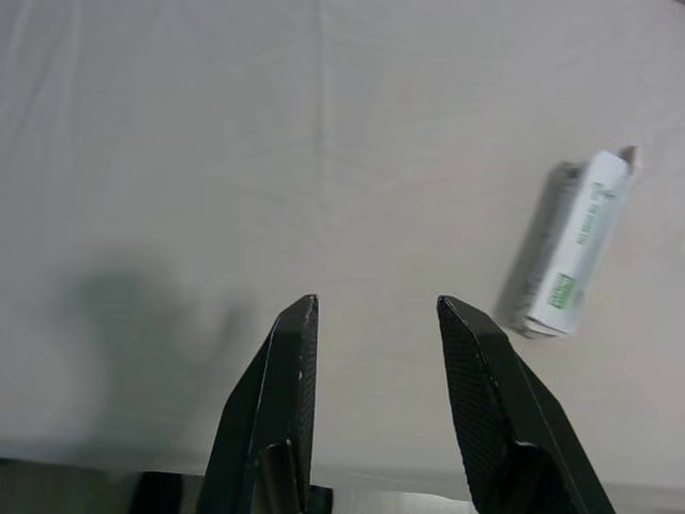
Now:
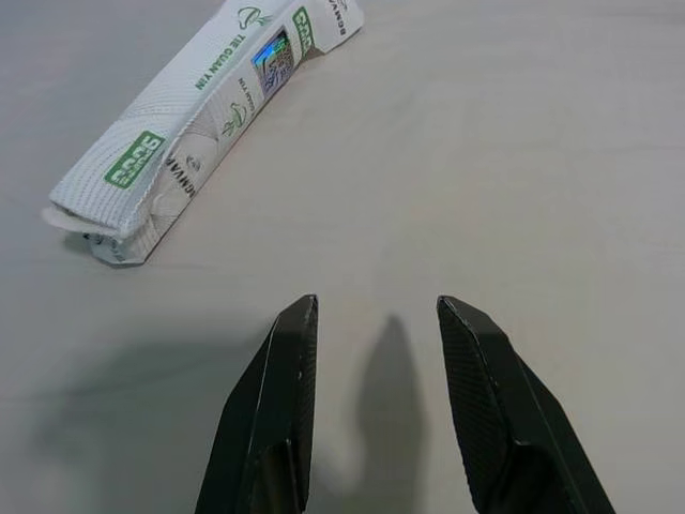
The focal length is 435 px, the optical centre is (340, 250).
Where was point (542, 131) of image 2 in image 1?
out of view
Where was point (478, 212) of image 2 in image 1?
out of view
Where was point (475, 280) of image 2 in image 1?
out of view
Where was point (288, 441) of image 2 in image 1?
on the gripper
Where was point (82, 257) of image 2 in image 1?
hidden
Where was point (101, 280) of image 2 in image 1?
hidden
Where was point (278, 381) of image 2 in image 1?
on the gripper
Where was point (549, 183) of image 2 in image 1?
out of view
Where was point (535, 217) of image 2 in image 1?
out of view
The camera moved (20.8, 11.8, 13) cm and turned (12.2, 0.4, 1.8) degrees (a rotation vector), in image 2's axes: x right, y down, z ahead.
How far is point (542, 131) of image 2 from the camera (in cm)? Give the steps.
In image 1: out of view, so can't triangulate
Estimated depth ≈ 18.5 cm
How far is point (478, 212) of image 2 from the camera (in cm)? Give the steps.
In image 1: out of view, so can't triangulate
Estimated depth ≈ 16.5 cm
